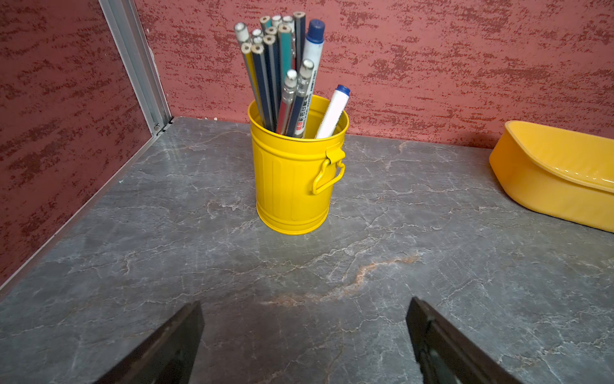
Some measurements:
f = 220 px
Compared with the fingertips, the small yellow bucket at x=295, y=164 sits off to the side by 0.8cm to the left.
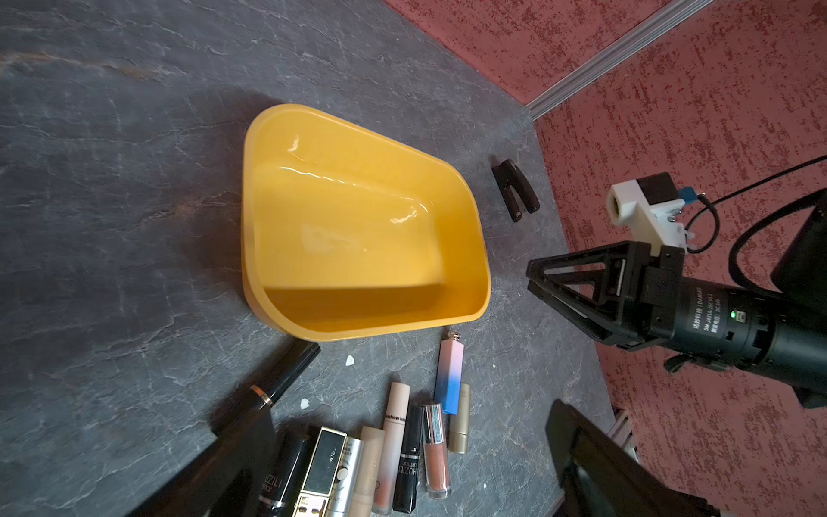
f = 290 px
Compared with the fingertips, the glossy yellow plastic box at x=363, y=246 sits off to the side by 4.8cm to the left.
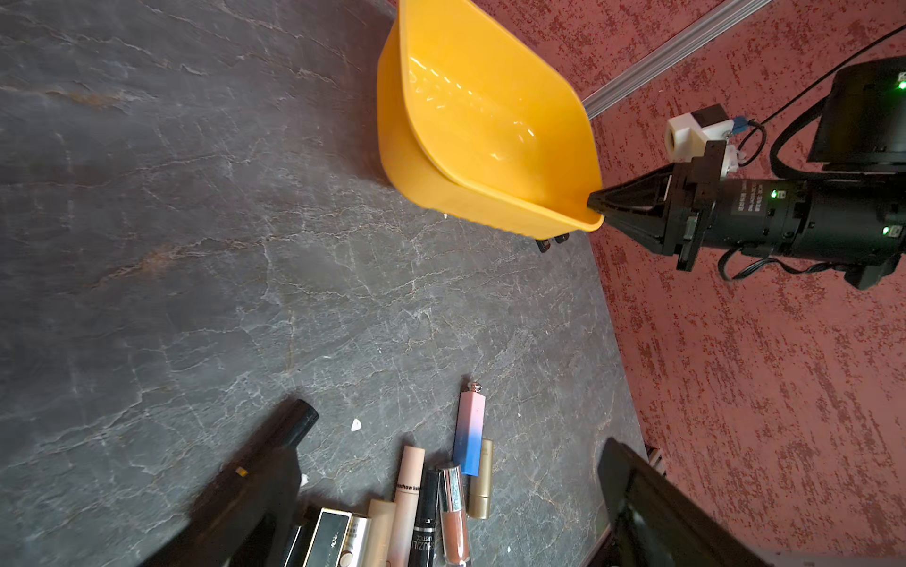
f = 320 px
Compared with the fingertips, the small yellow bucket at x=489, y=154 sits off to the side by 4.1cm to the right.
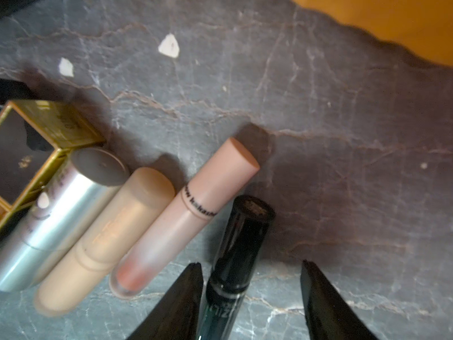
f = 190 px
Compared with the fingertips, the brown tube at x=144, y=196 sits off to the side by 4.6cm to the left.
